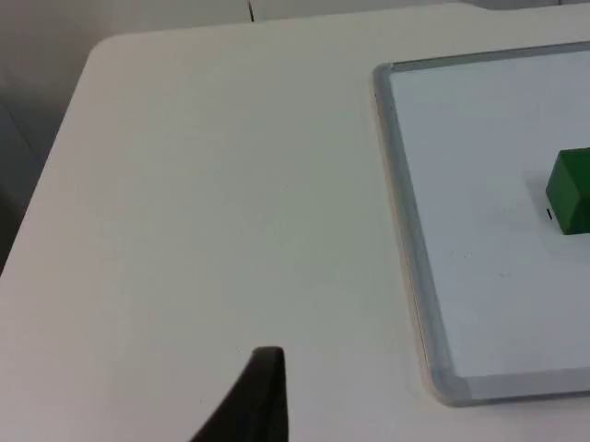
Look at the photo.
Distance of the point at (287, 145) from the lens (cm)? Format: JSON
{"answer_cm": 57.1}
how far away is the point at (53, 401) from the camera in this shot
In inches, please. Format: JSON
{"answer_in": 16.3}
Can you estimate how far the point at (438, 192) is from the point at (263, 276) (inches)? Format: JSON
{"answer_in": 6.9}
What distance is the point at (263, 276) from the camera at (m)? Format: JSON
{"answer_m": 0.470}
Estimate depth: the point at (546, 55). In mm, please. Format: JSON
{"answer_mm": 619}
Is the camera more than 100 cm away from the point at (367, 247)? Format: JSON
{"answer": false}
